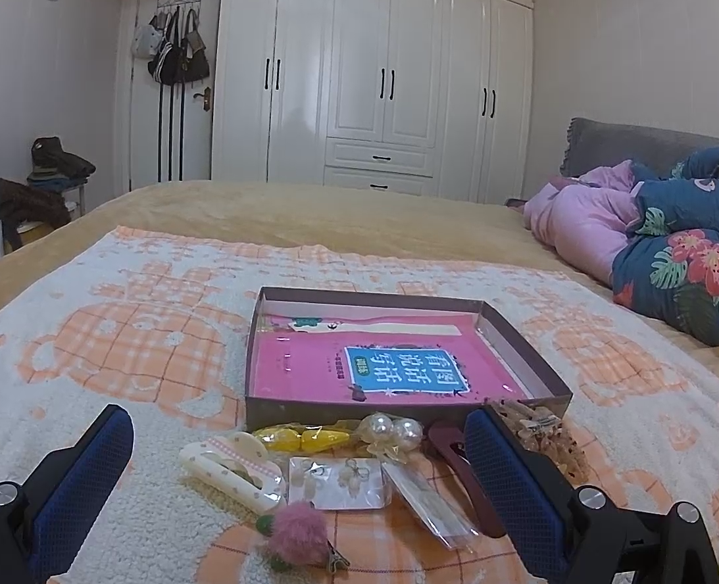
3D distance between the spot at pixel (63, 365) and the box at (402, 365) = 0.35m
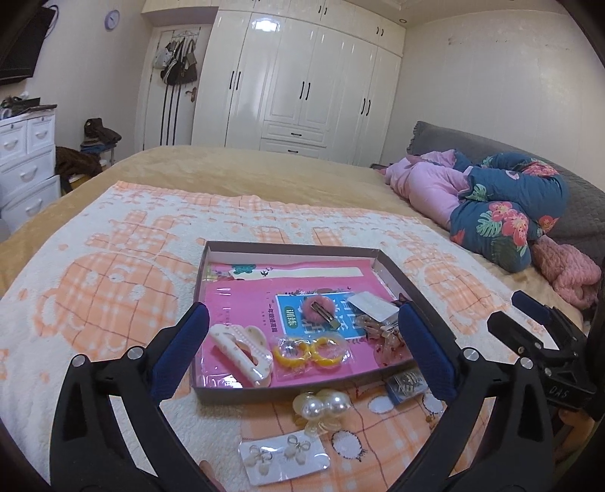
3D distance between the pearl flower clip at (321, 408) and the orange-and-white blanket at (113, 242) = 0.40m
